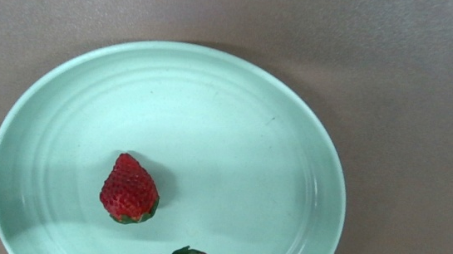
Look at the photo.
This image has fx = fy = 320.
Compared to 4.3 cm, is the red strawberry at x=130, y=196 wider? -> no
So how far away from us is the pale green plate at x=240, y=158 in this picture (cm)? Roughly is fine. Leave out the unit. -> 19
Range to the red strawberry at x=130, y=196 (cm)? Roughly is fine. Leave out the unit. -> 17
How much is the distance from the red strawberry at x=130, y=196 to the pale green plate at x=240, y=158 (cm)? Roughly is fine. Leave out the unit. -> 7
